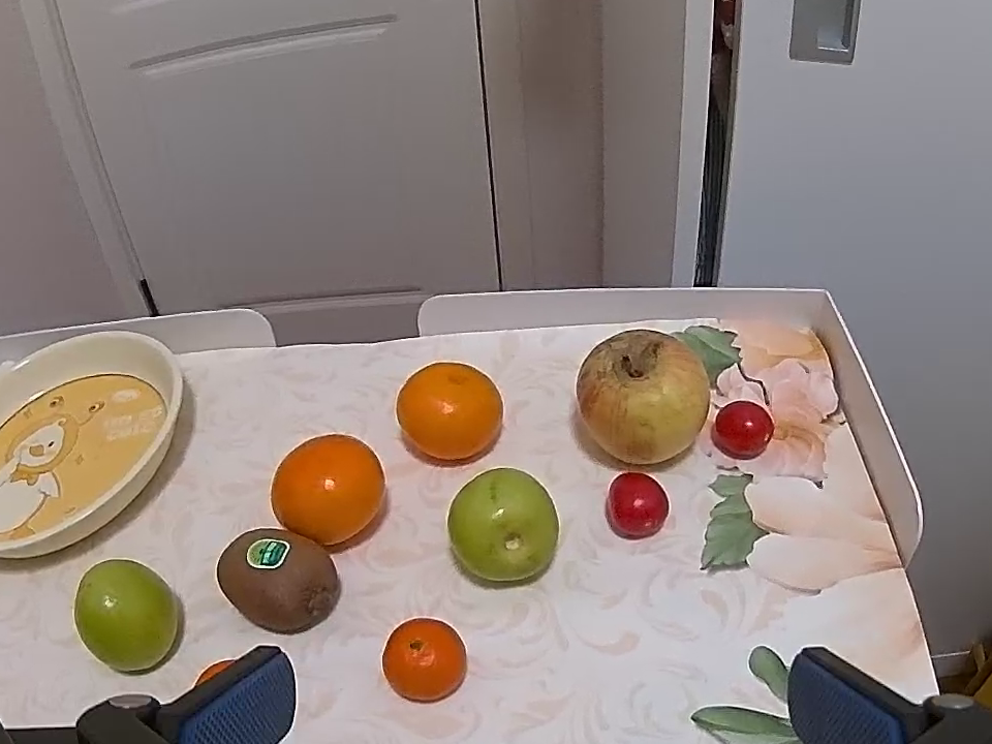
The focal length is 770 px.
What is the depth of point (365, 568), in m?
0.392
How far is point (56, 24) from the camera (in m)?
1.012
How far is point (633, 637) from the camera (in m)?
0.357
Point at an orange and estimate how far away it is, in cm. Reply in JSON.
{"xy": [328, 483], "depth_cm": 37.5}
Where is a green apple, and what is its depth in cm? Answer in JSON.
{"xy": [500, 520], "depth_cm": 35.6}
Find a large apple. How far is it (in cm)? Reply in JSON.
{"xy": [643, 389], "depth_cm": 39.3}
